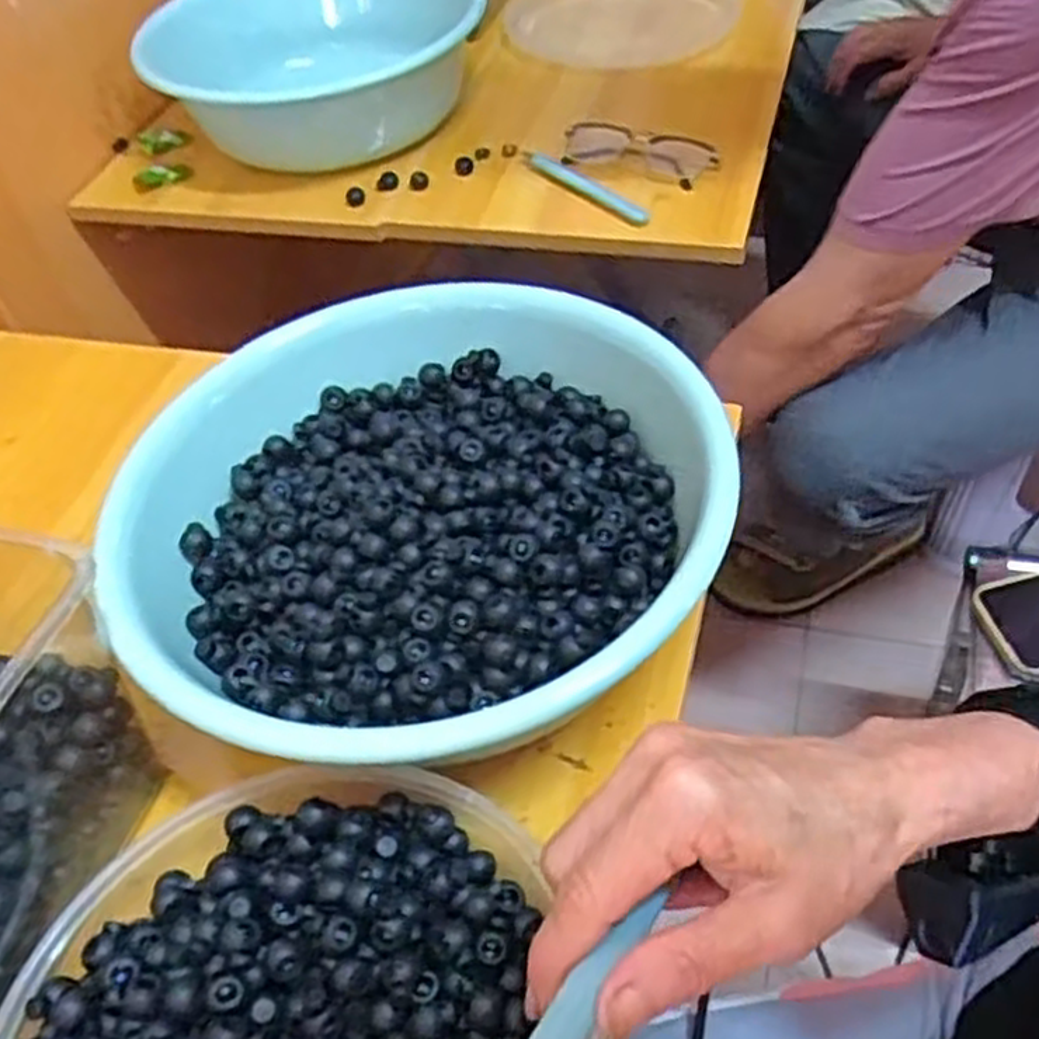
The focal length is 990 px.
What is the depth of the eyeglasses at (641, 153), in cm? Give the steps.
Edge pixels: (564, 135), (718, 167)
Physical size ≈ 13.3 cm
Apparent size = √((718 - 564)² + (167 - 135)²) = 157 px
Depth = focal length · physical size / apparent size = 990 · 13.3 / 157 = 83.9 cm
